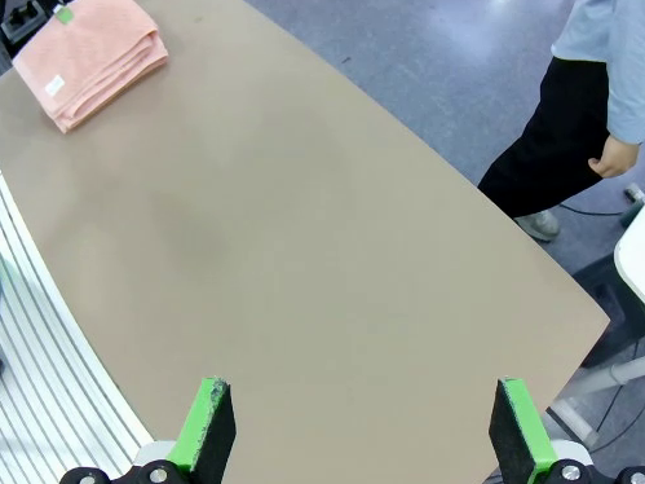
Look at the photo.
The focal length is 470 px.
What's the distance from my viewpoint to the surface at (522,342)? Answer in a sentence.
From where the picture was taken, the surface at (522,342) is about 61 cm away.
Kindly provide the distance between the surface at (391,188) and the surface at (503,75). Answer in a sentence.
The straight-line distance between the surface at (391,188) and the surface at (503,75) is 163 cm.
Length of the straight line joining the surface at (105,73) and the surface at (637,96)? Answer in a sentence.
Going straight from the surface at (105,73) to the surface at (637,96) covers 92 cm.
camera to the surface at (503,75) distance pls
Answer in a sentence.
From the lens, the surface at (503,75) is about 198 cm away.
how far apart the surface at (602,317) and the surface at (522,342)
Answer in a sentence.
Going straight from the surface at (602,317) to the surface at (522,342) covers 15 cm.
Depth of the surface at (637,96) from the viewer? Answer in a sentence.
The image puts the surface at (637,96) at a depth of 61 cm.
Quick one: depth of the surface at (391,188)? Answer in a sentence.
The surface at (391,188) has a depth from the camera of 71 cm.
